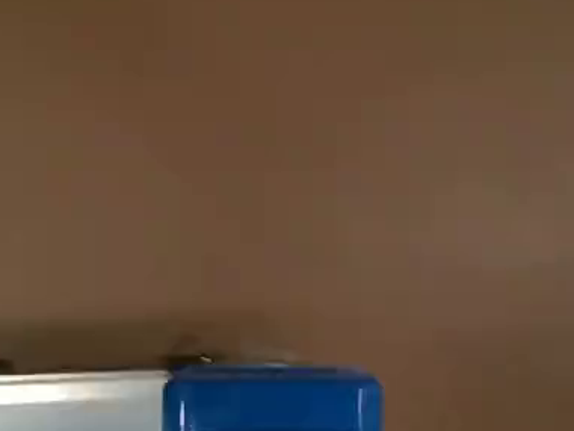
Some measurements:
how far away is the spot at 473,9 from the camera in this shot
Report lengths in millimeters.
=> 340 mm
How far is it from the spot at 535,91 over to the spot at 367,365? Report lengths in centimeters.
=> 18.3 cm
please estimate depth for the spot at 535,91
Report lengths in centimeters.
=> 33.5 cm
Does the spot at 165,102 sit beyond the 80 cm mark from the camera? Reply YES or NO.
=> NO
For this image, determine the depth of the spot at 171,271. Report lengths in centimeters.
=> 32.2 cm
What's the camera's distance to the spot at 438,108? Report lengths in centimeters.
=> 33.3 cm
